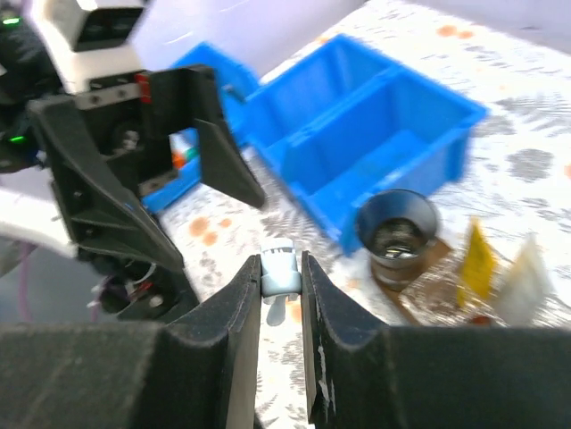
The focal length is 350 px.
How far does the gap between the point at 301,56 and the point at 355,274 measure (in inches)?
21.51

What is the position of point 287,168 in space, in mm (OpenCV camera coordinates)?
(3, -73, 518)

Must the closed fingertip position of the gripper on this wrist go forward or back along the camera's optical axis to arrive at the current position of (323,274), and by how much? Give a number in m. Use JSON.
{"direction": "back", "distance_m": 0.030}

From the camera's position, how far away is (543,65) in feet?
1.84

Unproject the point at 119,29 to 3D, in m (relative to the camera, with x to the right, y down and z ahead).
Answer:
(-0.108, -0.122, 0.225)

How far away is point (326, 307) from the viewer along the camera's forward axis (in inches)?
3.51

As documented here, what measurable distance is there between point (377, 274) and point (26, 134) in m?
0.38

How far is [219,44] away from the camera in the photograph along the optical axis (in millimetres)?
770

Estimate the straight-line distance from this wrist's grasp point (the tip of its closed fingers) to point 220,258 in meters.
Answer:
0.44

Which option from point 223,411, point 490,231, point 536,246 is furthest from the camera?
point 490,231

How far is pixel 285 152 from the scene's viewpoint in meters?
0.51

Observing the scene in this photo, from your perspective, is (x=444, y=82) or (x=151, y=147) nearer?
(x=151, y=147)

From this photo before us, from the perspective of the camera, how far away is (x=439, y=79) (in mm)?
618

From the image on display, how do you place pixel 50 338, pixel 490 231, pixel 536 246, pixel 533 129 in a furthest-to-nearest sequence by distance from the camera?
pixel 533 129 > pixel 490 231 > pixel 536 246 > pixel 50 338

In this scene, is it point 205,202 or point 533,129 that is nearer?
point 533,129

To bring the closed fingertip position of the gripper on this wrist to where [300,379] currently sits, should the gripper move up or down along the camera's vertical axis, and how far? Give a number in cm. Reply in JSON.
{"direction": "down", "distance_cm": 18.2}

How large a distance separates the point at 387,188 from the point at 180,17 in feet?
1.88

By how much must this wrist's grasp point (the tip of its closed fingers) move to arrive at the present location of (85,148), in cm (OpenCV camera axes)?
(-11.7, -6.0, 5.6)

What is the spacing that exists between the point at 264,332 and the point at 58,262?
0.49m

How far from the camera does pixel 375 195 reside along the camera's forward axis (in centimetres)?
37.7

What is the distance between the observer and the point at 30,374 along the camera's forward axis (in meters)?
0.03

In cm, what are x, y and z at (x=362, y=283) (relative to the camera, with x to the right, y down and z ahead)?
(10.4, 8.8, 47.3)

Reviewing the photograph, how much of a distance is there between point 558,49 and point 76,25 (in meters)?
0.69

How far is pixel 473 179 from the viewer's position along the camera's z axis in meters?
0.50

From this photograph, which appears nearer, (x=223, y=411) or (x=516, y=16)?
(x=223, y=411)

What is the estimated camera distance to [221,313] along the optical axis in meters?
0.09

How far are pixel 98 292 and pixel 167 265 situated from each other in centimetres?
44.0
